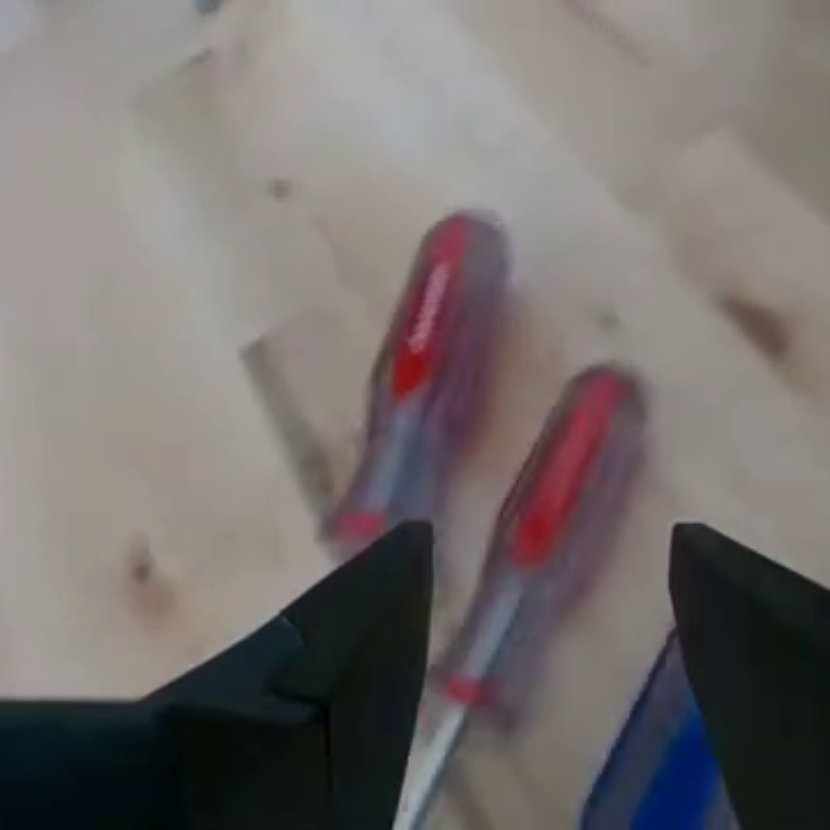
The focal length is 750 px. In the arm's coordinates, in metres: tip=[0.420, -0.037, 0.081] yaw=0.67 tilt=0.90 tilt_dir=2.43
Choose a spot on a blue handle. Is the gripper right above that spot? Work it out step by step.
Blue handle: pixel (642, 750)
Going straight down, the gripper lands at: (610, 658)
Offset right in the image ≈ 0.006 m
Offset up in the image ≈ -0.023 m
Image right, in the arm's axes = (cos(yaw), sin(yaw)) = (cos(0.67), sin(0.67)) = (0.784, 0.621)
Image up, in the arm's axes = (-sin(yaw), cos(yaw)) = (-0.621, 0.784)
Move = offset right × image right + offset up × image up = 0.006 × (0.784, 0.621) + (-0.023) × (-0.621, 0.784) = (0.019, -0.014) m
New position = tip + move = (0.420, -0.037) + (0.019, -0.014) = (0.439, -0.051) m
Distance to move = √(0.019² + (-0.014)²) = 0.024 m
Lined up (within 0.02 m)? 0.024 ≥ 0.02, so no
